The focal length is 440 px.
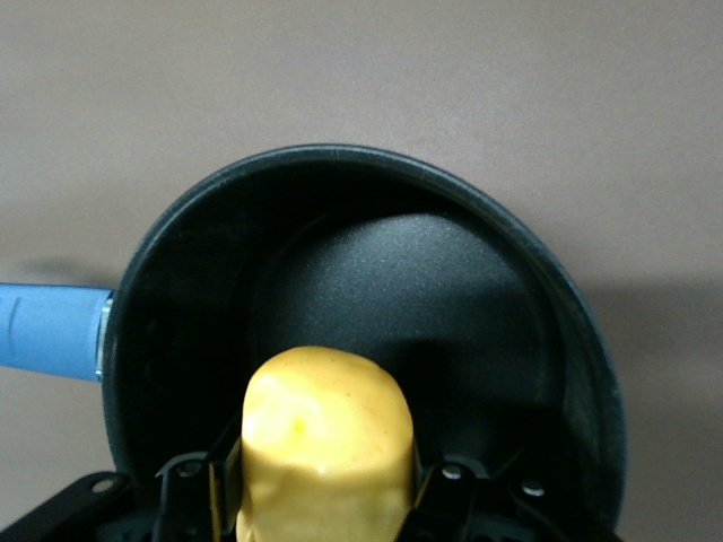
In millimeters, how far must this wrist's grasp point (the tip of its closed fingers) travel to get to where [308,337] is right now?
63

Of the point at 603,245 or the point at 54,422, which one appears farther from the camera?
the point at 54,422

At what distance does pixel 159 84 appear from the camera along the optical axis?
24.4 cm

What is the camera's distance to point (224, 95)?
0.232m

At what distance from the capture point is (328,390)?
13.0 centimetres

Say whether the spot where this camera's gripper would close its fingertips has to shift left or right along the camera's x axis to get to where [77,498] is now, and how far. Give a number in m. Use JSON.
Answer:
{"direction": "left", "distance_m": 0.056}

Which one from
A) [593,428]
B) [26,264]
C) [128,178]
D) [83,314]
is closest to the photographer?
[593,428]

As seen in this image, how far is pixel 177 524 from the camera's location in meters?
0.089

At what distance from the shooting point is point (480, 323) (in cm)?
19.9

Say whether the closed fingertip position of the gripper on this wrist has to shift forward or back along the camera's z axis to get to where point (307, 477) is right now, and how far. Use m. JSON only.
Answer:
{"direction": "back", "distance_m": 0.042}

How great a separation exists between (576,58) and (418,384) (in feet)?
0.519

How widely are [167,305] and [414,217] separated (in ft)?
0.367

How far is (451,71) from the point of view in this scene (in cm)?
19.6

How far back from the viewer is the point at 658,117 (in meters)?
0.174

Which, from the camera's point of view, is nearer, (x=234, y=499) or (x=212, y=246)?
(x=234, y=499)

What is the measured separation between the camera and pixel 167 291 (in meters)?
0.171

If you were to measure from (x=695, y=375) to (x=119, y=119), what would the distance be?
1.046 feet

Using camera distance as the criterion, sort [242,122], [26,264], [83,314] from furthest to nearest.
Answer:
1. [26,264]
2. [242,122]
3. [83,314]

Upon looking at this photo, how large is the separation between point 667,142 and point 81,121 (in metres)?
0.309

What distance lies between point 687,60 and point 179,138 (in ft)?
0.792

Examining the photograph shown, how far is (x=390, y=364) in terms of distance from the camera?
0.685ft

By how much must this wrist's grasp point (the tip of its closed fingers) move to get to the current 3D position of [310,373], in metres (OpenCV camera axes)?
(-0.006, -0.029, -0.029)

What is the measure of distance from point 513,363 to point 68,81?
30.1 cm

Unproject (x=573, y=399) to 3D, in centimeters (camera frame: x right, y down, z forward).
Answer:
(8.2, 5.0, 17.0)

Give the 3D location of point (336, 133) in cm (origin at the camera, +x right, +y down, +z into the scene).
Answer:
(-1.4, -6.8, 21.5)

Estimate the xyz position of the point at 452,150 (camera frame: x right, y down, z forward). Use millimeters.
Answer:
(40, -56, 199)

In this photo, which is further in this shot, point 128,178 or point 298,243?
point 128,178
